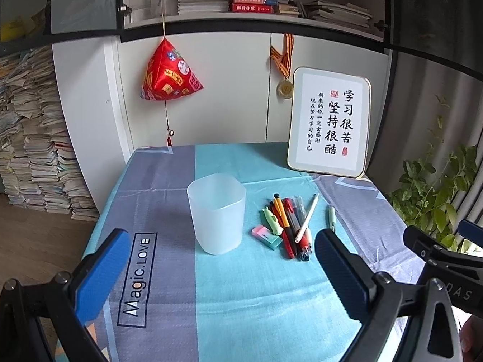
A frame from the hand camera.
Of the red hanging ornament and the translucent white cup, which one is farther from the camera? red hanging ornament
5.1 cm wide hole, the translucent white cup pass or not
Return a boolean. False
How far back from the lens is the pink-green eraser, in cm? 31.5
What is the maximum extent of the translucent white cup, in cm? 11.5
